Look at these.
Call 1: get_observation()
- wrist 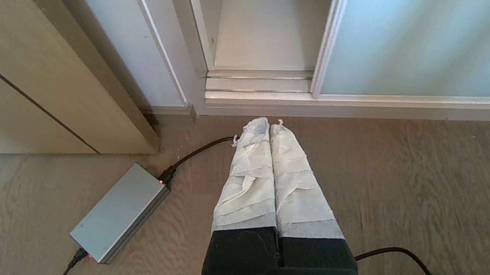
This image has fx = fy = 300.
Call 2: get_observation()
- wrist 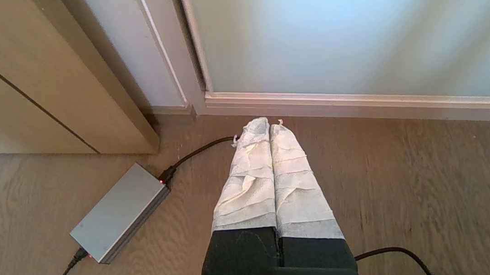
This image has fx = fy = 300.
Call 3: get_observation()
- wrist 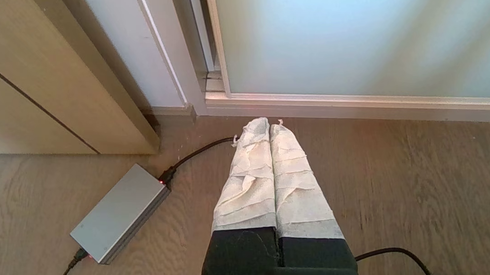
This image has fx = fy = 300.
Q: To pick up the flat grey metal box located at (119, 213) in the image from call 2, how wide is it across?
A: Around 4 inches across.
